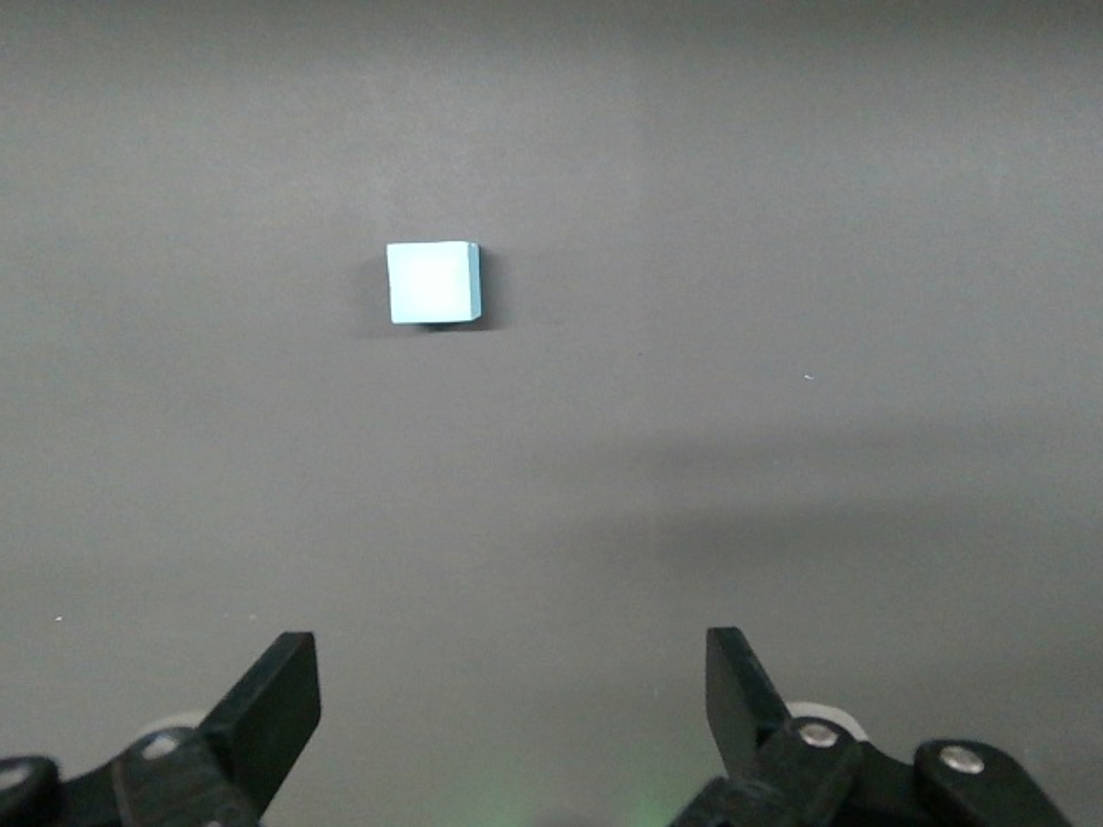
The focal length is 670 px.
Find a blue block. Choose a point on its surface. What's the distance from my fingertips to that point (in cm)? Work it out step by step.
Where the fingertips would meet: pixel (514, 673), depth ≈ 16.4 cm
Blue block: pixel (435, 274), depth ≈ 50.6 cm
Forward = object depth − fingertip depth = 50.6 − 16.4 = 34.2 cm
Right of the fingertips ≈ -8.2 cm
Down from the fingertips ≈ -17.3 cm
Total distance = √(forward² + right² + down²) = √(34.2² + (-8.2)² + (-17.3)²) = 39.2 cm
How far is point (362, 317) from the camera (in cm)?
56.4
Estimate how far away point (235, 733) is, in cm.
11.4
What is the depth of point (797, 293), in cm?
55.3
